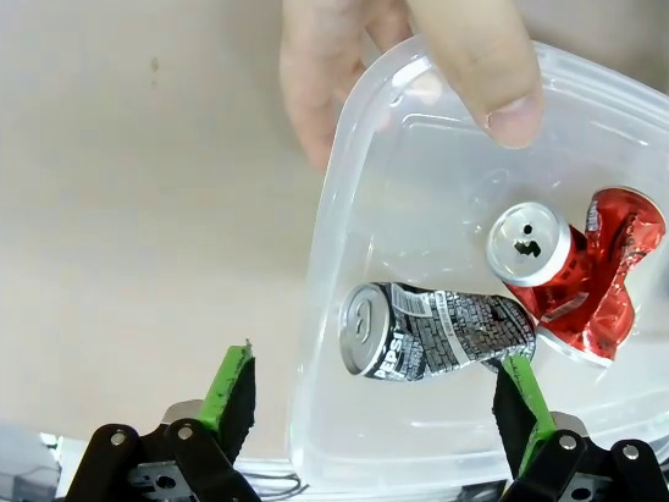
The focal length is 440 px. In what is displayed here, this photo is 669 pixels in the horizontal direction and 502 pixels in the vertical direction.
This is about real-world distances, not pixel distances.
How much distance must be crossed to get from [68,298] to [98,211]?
0.318ft

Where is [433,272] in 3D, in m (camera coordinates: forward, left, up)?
(0.361, -0.082, -0.018)

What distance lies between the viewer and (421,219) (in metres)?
0.336

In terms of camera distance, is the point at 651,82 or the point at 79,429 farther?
the point at 79,429

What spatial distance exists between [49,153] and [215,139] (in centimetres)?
13.2

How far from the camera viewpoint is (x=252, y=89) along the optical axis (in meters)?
0.280

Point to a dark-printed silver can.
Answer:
[438, 326]

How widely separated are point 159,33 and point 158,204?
0.410 feet

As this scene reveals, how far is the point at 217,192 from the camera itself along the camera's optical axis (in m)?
0.314

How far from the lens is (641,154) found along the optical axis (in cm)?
33.0

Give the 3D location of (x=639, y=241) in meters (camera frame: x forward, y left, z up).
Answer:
(0.204, -0.167, 0.006)

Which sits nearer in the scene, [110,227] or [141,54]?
[141,54]

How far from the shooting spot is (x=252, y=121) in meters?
0.291

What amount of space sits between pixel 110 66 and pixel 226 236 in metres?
0.154

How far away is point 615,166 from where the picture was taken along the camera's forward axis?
1.091 feet

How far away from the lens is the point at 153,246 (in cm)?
33.0

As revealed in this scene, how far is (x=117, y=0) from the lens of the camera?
0.234 metres

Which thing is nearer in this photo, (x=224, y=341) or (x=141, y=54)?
(x=141, y=54)
